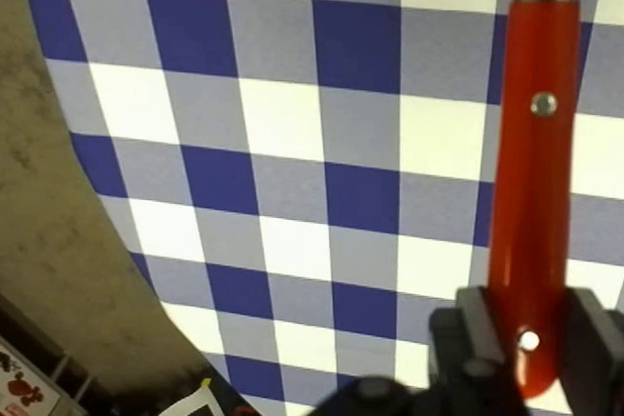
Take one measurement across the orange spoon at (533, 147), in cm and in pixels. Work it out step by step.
Actual span ≈ 1.6 cm
Edge pixels: (499, 145), (572, 150)
Apparent span = √((572 − 499)² + (150 − 145)²) = 73 px
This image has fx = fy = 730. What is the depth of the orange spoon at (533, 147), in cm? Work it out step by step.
Distance = focal length × actual span ÷ apparent span = 730 × 1.6 ÷ 73 = 16.0 cm
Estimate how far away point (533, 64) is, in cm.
15.0
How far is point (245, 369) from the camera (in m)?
0.528
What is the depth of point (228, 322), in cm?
49.7
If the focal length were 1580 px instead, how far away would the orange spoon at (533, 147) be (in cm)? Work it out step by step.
Distance = focal length × actual span ÷ apparent span = 1580 × 1.6 ÷ 73 = 34.6 cm
